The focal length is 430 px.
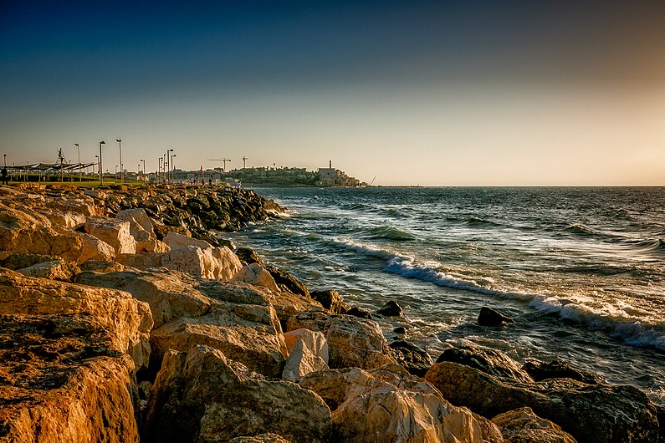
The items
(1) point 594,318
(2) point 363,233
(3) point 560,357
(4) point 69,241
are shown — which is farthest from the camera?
(2) point 363,233

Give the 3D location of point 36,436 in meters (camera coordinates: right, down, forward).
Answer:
(-1.29, 0.94, 1.85)

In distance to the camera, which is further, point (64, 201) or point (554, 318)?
point (64, 201)

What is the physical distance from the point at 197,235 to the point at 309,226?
47.8 feet

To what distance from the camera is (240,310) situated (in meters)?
4.74

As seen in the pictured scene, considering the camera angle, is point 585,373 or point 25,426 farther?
point 585,373

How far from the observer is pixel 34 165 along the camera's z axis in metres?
42.8

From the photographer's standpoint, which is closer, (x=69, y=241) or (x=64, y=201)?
(x=69, y=241)

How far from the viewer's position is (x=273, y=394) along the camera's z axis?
2833 mm

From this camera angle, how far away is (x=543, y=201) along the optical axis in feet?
242

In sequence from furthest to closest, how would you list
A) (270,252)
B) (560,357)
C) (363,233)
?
(363,233)
(270,252)
(560,357)

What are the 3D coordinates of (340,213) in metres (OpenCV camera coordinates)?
(0.91, -0.85, 45.94)

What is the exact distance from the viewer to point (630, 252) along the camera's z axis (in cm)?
2015

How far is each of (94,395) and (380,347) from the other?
3.70 m

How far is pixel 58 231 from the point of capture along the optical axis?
6.00 meters

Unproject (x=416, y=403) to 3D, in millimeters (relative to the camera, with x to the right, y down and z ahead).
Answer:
(557, 1210, 2837)

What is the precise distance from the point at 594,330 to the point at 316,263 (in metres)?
9.56

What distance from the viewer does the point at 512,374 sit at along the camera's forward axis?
565 cm

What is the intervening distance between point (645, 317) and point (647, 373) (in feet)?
9.62

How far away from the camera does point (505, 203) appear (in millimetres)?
69583

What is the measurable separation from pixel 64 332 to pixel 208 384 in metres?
1.00

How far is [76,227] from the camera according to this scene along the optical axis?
27.4 feet

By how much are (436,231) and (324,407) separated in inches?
1058
